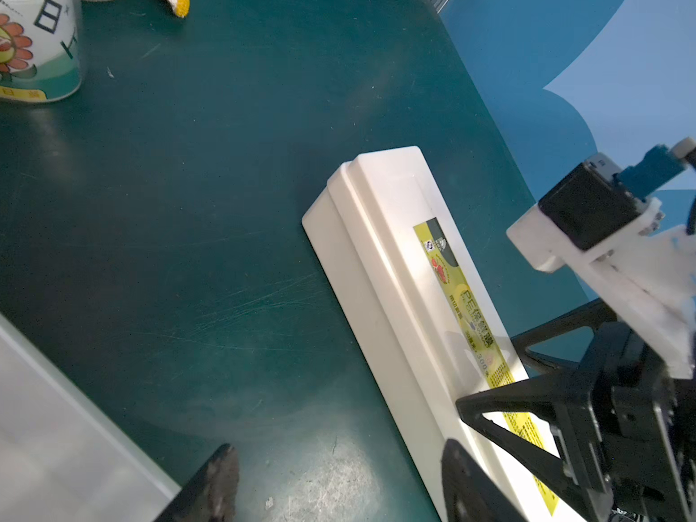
Operator: How far is the smooth closed dispenser at <380, 264> laterally from where the fingertips are?
[A] right by 3 centimetres
[B] left by 3 centimetres
Robot: A
Operator: how much to nudge the hand left or right for the jar at <3, 40>
[A] right by 16 centimetres
[B] left by 16 centimetres
Robot: B
Operator: I'd like the distance from the camera to the jar at <3, 40>.
[A] 3 centimetres
[B] 6 centimetres
[C] 15 centimetres
[D] 9 centimetres
Robot: C
Operator: After going 5.8 centimetres forward, am I still short of the smooth closed dispenser at <380, 264>?
[A] Yes
[B] No
Robot: A
